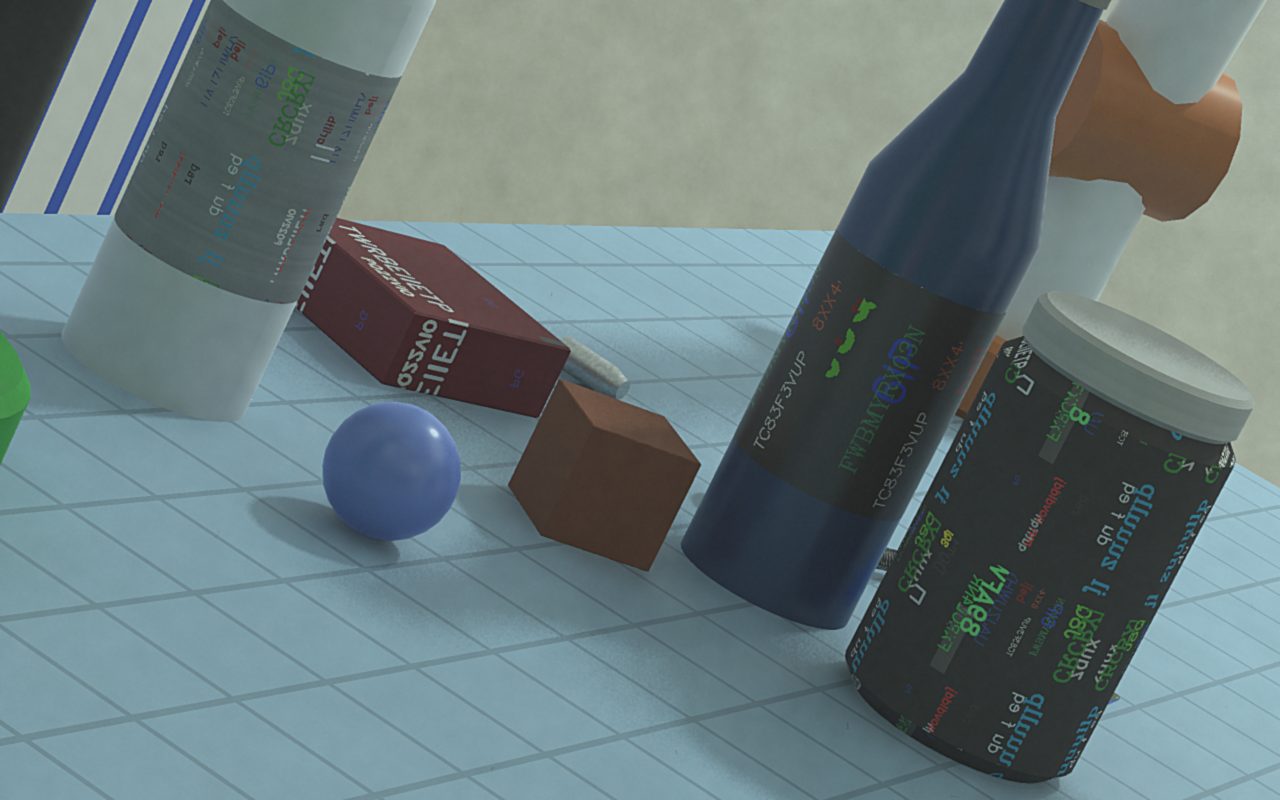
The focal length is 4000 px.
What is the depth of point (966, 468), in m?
1.20
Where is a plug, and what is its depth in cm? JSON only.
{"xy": [594, 370], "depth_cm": 141.7}
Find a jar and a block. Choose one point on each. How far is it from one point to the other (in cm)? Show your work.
Jar: at (1048, 539), depth ≈ 118.4 cm
Block: at (603, 475), depth ≈ 122.8 cm
Difference across the image ≈ 13.3 cm
Depth difference = 122.8 - 118.4 = 4.4 cm
Straight-line distance = sqrt(difference across the image^2 + depth difference^2) = sqrt(13.3^2 + 4.4^2) = 14.0 cm
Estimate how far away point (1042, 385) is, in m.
1.18
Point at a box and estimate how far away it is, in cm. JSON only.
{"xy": [429, 321], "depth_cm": 130.4}
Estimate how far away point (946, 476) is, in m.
1.21
